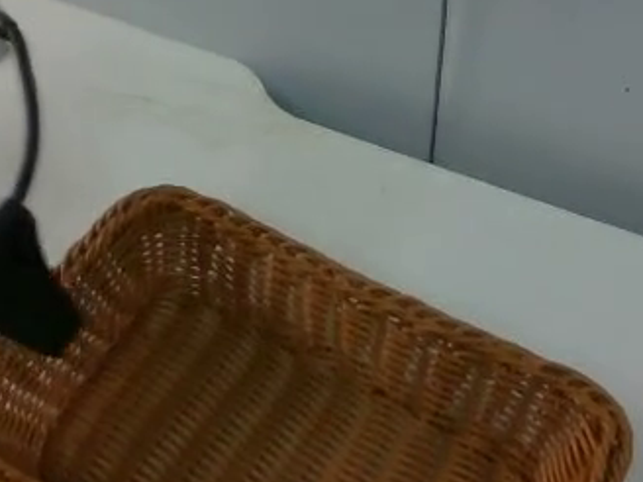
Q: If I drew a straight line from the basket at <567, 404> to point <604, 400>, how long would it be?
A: 1.7 centimeters
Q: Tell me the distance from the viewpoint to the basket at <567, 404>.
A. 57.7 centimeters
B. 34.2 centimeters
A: A.
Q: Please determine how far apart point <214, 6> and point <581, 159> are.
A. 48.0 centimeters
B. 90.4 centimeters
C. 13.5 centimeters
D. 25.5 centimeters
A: D.
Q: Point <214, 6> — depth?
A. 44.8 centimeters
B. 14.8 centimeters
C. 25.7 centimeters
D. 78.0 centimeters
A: D.
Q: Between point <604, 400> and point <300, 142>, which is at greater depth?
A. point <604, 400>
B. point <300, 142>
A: B.
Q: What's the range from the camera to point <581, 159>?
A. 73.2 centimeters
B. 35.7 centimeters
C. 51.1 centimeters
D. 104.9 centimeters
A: A.
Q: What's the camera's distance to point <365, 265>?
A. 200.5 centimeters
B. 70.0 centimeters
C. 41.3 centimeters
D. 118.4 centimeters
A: B.
